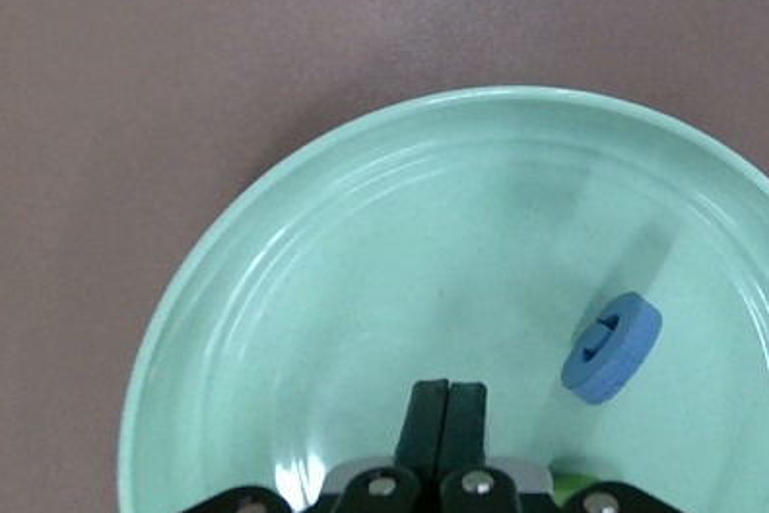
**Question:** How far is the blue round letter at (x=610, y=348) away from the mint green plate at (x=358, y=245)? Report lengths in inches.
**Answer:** 2.9 in

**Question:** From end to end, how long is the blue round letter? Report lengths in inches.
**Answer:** 1.2 in

